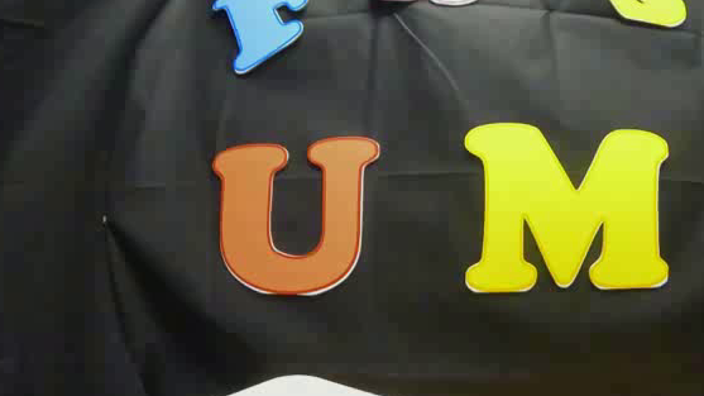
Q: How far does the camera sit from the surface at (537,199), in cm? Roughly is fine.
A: 54cm.
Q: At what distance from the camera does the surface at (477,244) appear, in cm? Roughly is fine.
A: 56cm.
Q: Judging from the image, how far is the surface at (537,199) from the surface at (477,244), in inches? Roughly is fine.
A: 5in.
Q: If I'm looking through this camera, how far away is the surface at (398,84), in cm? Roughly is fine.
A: 66cm.
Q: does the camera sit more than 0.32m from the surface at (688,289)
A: Yes.
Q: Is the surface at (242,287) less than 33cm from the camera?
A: No.
